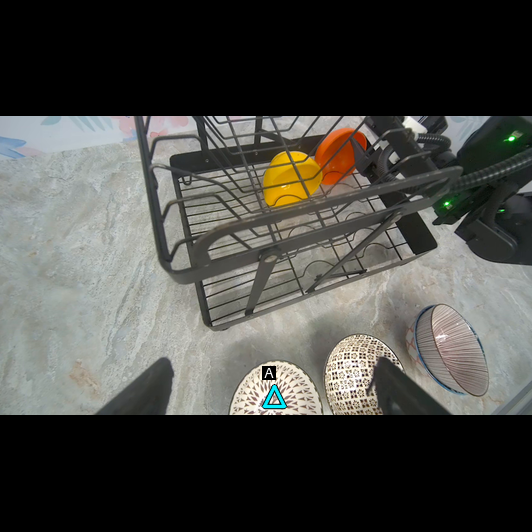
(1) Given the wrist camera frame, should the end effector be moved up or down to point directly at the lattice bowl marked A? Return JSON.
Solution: {"value": "down"}
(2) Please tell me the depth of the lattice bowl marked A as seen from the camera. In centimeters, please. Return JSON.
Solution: {"value_cm": 29.2}
